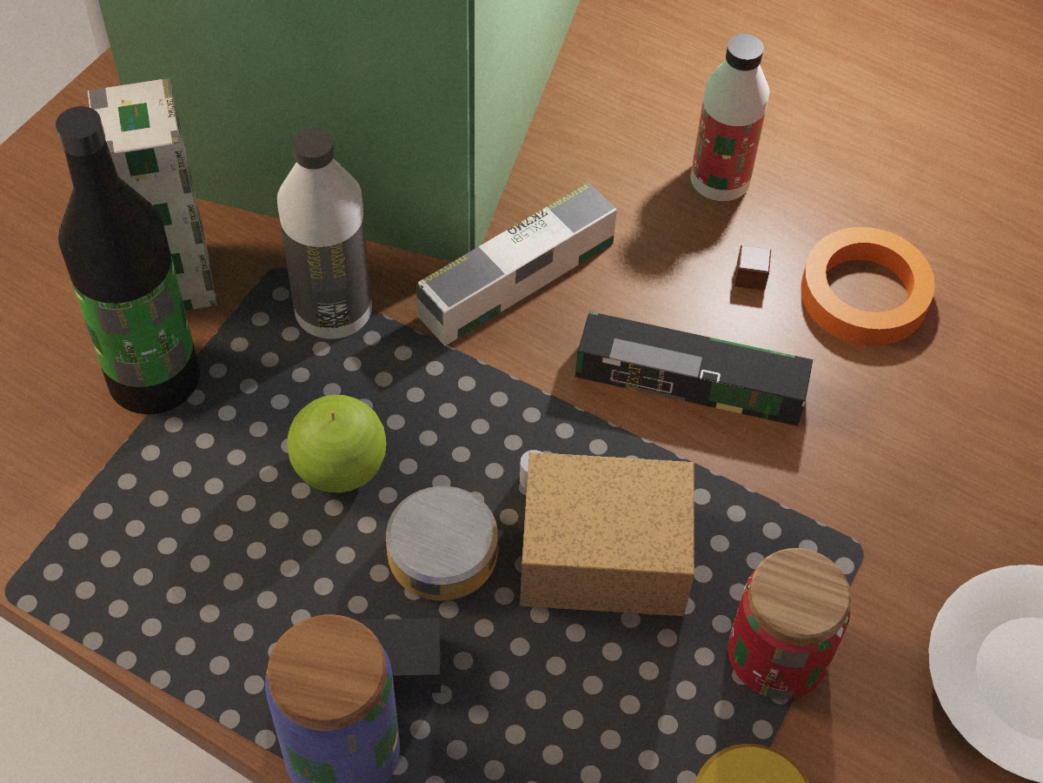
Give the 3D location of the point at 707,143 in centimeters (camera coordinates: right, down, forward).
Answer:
(16.3, -21.7, 139.1)

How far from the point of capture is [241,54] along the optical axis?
1.25 meters

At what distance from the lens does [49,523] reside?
123.9 centimetres

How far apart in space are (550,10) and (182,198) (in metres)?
0.40

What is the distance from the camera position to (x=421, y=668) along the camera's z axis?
1.14 meters

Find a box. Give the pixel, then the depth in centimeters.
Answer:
[608, 534], 116.5 centimeters

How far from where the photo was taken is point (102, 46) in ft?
7.26

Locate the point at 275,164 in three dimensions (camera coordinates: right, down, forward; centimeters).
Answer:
(-21.0, -19.3, 135.5)

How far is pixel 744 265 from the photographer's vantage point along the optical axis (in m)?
1.36

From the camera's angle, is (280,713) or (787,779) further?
(787,779)

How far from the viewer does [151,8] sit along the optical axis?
1241mm

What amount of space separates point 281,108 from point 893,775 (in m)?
0.70

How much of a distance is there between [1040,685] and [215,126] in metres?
0.80

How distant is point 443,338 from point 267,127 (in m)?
0.23

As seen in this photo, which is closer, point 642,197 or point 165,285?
point 165,285

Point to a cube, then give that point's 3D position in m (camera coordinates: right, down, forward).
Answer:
(753,267), at (0.199, -0.106, 1.363)

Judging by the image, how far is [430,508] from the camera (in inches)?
47.76

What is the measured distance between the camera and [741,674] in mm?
1165

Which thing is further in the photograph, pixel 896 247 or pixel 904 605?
pixel 896 247
